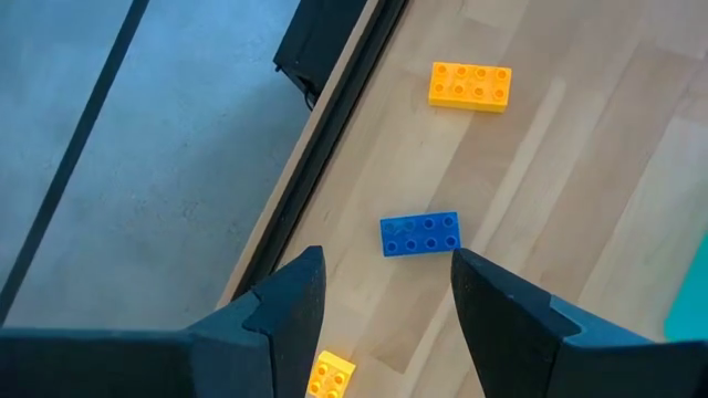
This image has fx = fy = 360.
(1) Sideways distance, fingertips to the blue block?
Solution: Measured left/right from the fingertips, the blue block sits 0.042 m right.
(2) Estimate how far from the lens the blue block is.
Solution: The estimated depth of the blue block from the camera is 0.297 m.
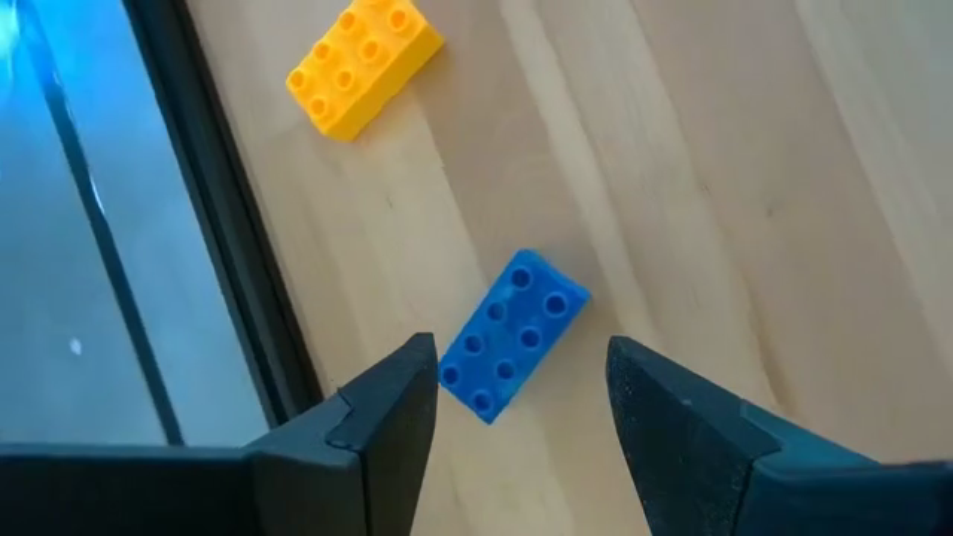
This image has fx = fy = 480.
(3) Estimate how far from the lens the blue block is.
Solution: The estimated depth of the blue block from the camera is 0.185 m.
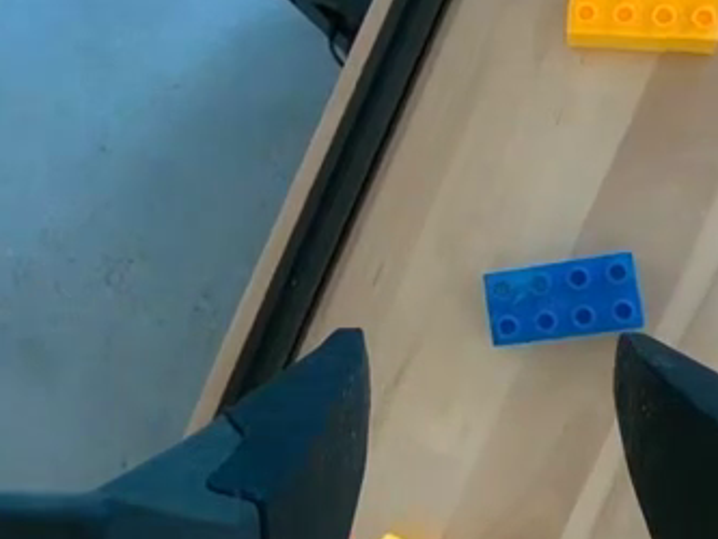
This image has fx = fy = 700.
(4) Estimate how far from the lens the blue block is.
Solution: The estimated depth of the blue block from the camera is 0.297 m.
